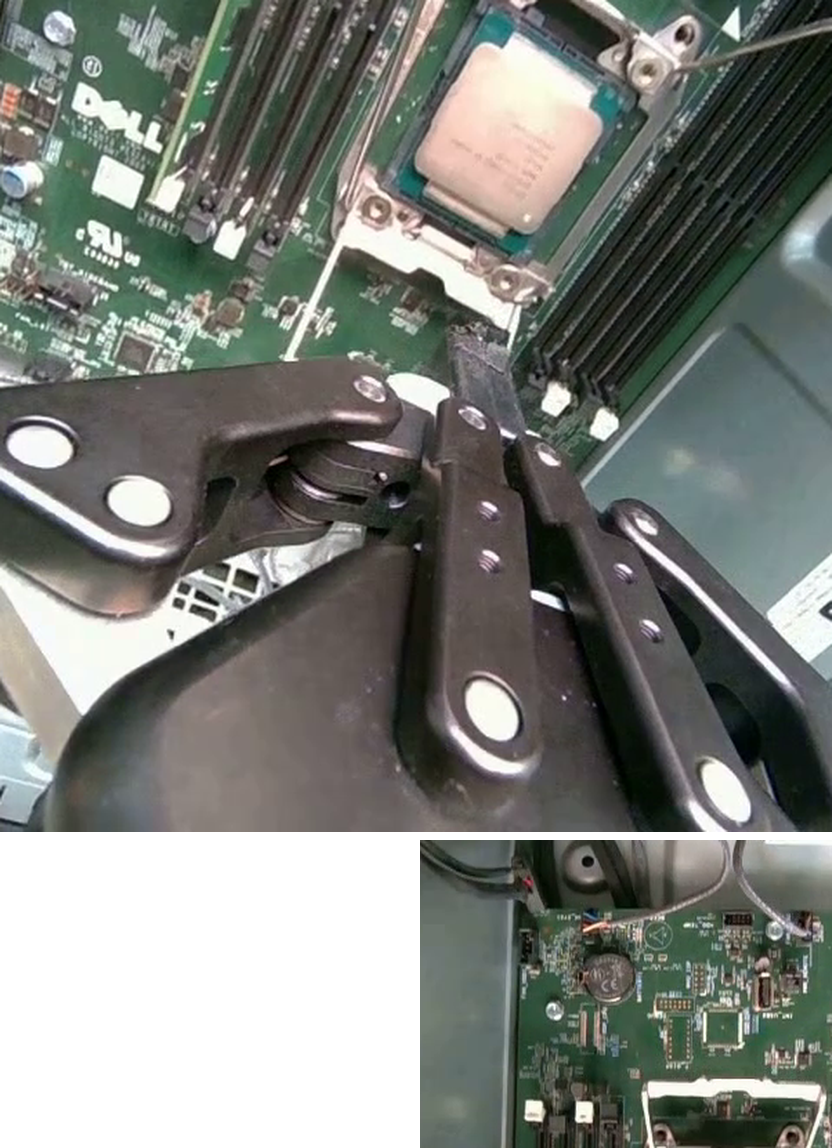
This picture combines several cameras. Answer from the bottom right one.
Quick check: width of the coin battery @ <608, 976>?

22 mm.

